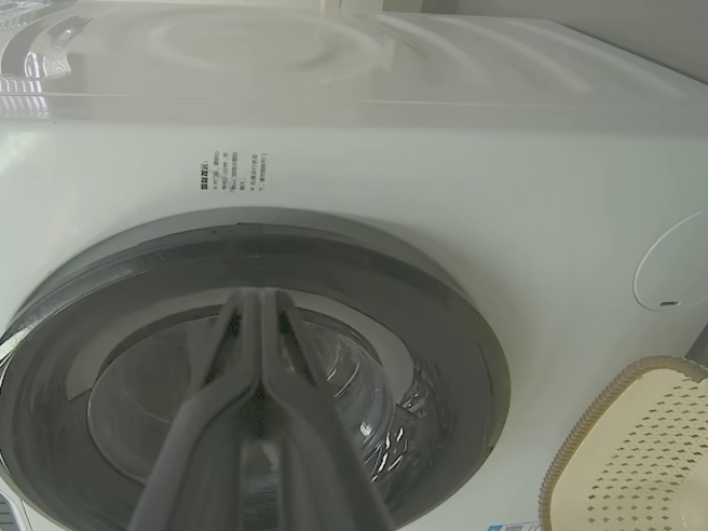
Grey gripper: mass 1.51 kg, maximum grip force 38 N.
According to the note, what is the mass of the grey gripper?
1.51 kg
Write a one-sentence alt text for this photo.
A grey gripper points toward the round door of a white front-loading washing machine, with a beige perforated basket nearby.
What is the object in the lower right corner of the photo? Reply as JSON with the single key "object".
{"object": "basket"}
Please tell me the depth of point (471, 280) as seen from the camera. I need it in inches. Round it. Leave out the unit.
18
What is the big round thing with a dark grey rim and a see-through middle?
A washing machine door
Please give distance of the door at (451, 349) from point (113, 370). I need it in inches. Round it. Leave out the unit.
12
